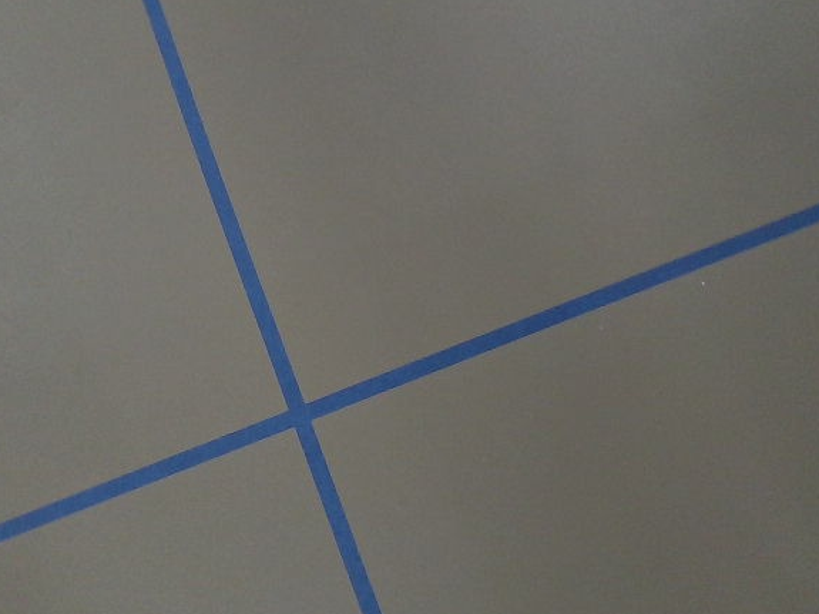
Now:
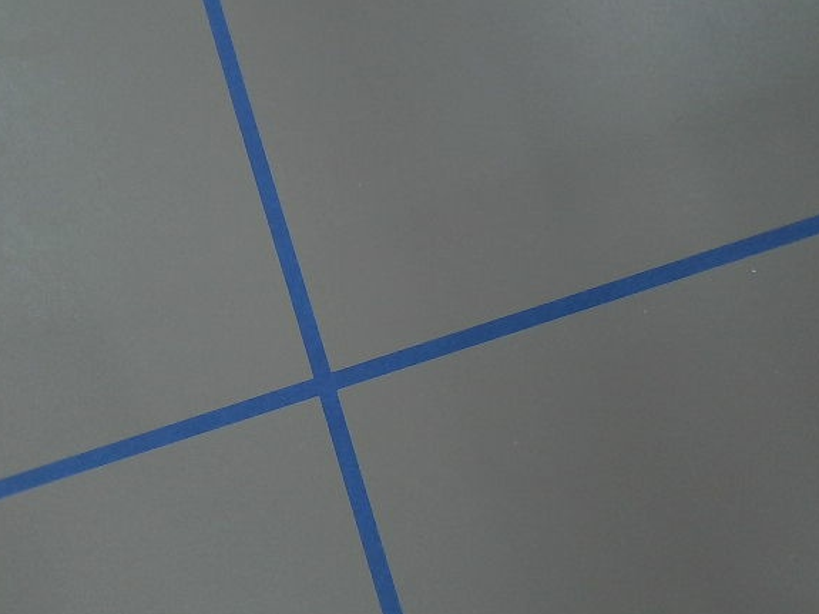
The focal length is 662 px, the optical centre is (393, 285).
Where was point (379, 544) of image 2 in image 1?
[360, 565]
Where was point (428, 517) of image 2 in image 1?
[405, 537]
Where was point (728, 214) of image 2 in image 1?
[677, 228]
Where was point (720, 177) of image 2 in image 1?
[667, 192]
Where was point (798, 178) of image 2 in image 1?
[743, 189]
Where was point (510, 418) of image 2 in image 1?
[478, 437]
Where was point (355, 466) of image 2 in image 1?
[333, 492]
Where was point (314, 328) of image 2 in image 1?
[286, 362]
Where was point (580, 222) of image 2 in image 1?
[535, 245]
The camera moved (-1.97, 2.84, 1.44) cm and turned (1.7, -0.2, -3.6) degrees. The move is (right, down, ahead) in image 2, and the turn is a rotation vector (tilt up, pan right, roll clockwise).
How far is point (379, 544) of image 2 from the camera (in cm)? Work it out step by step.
In image 1: (360, 565)
Lens distortion: small
With the camera's turn undone = (360, 565) rotated by (-1.7, 0.2, 3.6) degrees = (344, 586)
Disparity in y = 586 - 544 = 42 px
Pixels from centre = 586 - 285 = 301 px
Depth = (focal length × move down - pixels from centre × move ahead) / disparity = (662 × 2.84 - 301 × 1.44) / 42 = (1880.08 - 433.44) / 42 = 1446.64 / 42 = 34.4 cm
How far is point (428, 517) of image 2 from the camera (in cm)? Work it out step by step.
In image 1: (405, 537)
Lens distortion: small
With the camera's turn undone = (405, 537) rotated by (-1.7, 0.2, 3.6) degrees = (391, 560)
Disparity in y = 560 - 517 = 43 px
Pixels from centre = 560 - 285 = 275 px
Depth = (focal length × move down - pixels from centre × move ahead) / disparity = (662 × 2.84 - 275 × 1.44) / 43 = (1880.08 - 396) / 43 = 1484.08 / 43 = 34.5 cm
